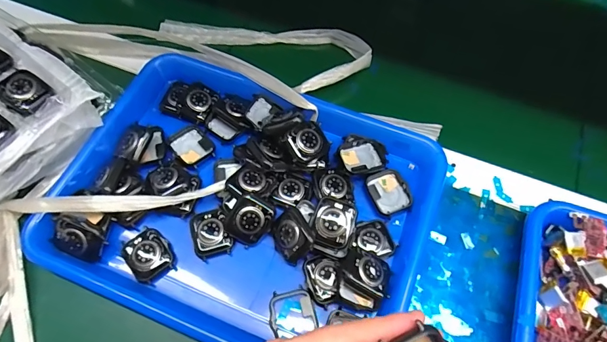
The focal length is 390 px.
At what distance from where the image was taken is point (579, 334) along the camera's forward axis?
30.3 centimetres

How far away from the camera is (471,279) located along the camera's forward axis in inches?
13.76

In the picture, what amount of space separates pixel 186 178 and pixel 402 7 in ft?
3.239

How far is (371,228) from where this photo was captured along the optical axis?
35.3 centimetres

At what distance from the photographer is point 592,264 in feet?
1.070

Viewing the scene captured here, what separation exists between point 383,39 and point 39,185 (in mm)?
1046

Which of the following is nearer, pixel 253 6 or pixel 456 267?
pixel 456 267

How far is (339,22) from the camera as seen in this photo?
3.824ft

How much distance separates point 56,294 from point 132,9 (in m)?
0.898

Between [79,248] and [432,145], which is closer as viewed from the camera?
[79,248]

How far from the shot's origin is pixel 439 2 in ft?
3.610

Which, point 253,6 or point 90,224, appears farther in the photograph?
point 253,6

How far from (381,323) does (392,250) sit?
0.148m

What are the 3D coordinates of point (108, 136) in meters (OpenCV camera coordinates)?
(-0.198, -0.034, 0.391)

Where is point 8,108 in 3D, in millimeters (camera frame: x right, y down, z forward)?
(-261, -55, 340)

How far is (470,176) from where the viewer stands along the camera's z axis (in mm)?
395

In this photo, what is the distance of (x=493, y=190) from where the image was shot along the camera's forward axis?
38.7 centimetres

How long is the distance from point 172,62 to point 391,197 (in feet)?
0.903

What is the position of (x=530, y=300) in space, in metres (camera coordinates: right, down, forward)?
(0.184, 0.105, 0.310)

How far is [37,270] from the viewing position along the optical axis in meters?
0.347

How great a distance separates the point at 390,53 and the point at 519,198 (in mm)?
924
